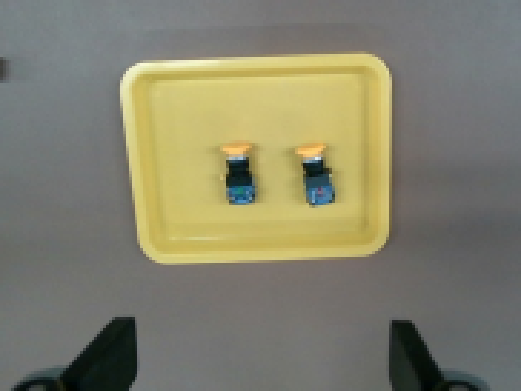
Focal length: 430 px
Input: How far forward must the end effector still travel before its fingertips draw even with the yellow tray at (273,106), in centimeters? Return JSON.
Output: {"value_cm": 41.2}
